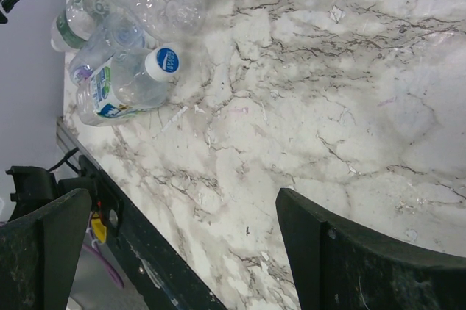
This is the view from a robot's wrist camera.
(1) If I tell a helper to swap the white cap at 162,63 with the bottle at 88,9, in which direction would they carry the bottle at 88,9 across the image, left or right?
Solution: right
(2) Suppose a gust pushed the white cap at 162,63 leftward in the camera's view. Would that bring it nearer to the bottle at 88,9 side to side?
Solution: yes
